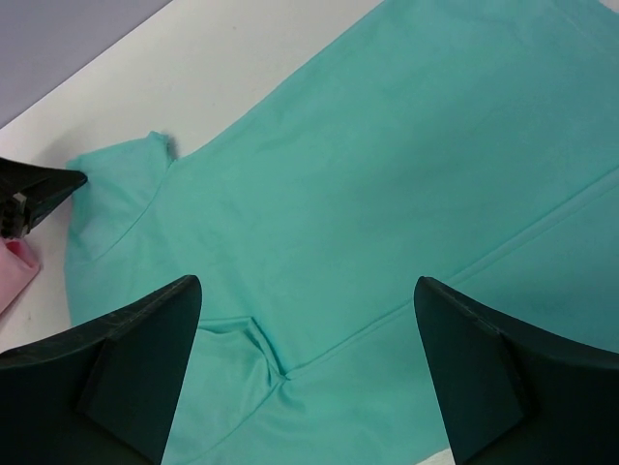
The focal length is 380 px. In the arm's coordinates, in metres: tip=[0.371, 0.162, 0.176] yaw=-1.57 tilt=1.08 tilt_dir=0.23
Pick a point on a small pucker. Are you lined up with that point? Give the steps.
Small pucker: pixel (261, 354)
Where the gripper would land if lowered straight down: (386, 287)
Error right in the picture: about -0.110 m
Error up in the picture: about -0.057 m
Picture right, in the arm's axes = (cos(yaw), sin(yaw)) = (cos(-1.57), sin(-1.57)) = (0.001, -1.000)
Picture up, in the arm's axes = (-sin(yaw), cos(yaw)) = (1.000, 0.001)
Move = error right * picture right + error up * picture up = -0.110 * (0.001, -1.000) + (-0.057) * (1.000, 0.001) = (-0.057, 0.110) m
Target = tip + move = (0.371, 0.162) + (-0.057, 0.110) = (0.314, 0.272) m
Distance to move = sqrt((-0.057)^2 + 0.110^2) = 0.124 m
Lined up (within 0.02 m)? 0.124 >= 0.02, so no
